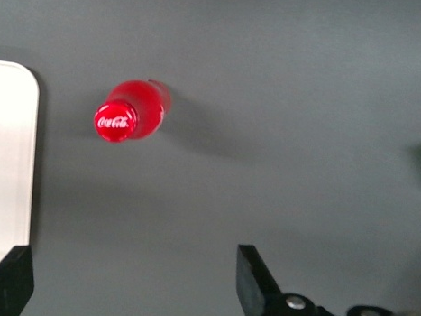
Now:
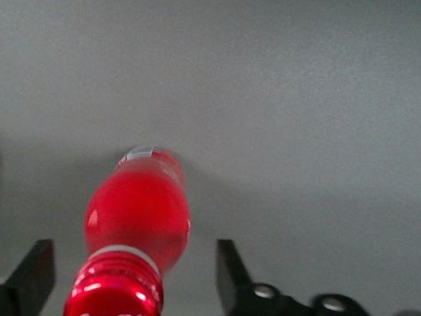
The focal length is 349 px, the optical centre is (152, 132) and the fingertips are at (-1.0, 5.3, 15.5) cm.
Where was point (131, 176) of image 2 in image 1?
[131, 83]
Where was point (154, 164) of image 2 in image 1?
[147, 83]
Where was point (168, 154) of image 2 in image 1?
[159, 83]
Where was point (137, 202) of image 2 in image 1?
[131, 92]
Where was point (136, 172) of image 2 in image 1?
[135, 83]
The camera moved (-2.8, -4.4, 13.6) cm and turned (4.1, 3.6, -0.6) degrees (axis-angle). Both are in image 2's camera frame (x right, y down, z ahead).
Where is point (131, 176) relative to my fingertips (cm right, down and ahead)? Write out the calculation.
Match in image 1: (131, 83)
Lens distortion: small
Corrected for the turn = (131, 83) rotated by (-4.1, -3.6, 0.6) degrees = (109, 108)
Shift in y = 108 - 176 = -68 px
Pixels from centre = 108 - 132 = -24 px
Depth = (focal length * move down - pixels from centre * move ahead) / shift = (349 * (-4.4) - (-24) * 13.6) / (-68) = (-1535.6 - (-326.4)) / (-68) = -1209.2 / (-68) = 17.8 cm
Right of the camera = (x - centre x) * depth / focal length = (131 - 152) * 17.8 / 349 = -1.1 cm
Down from the camera = (y - centre y) * depth / focal length = (176 - 132) * 17.8 / 349 = 2.2 cm
Offset = (right, down, depth) - fingertips = (-1.1, 2.2, 17.8) - (-1.0, 5.3, 15.5) = (-0.1, -3.1, 2.3) cm
Between the fingers? no
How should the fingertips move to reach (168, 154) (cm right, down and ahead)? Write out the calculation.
Match in image 1: (159, 83)
Lens distortion: small
Corrected for the turn = (159, 83) rotated by (-4.1, -3.6, 0.6) degrees = (137, 108)
Shift in y = 108 - 154 = -46 px
Pixels from centre = 108 - 132 = -24 px
Depth = (focal length * move down - pixels from centre * move ahead) / shift = (349 * (-4.4) - (-24) * 13.6) / (-46) = (-1535.6 - (-326.4)) / (-46) = -1209.2 / (-46) = 26.3 cm
Right of the camera = (x - centre x) * depth / focal length = (168 - 152) * 26.3 / 349 = 1.2 cm
Down from the camera = (y - centre y) * depth / focal length = (154 - 132) * 26.3 / 349 = 1.7 cm
Offset = (right, down, depth) - fingertips = (1.2, 1.7, 26.3) - (-1.0, 5.3, 15.5) = (2.2, -3.6, 10.8) cm
Between the fingers? no
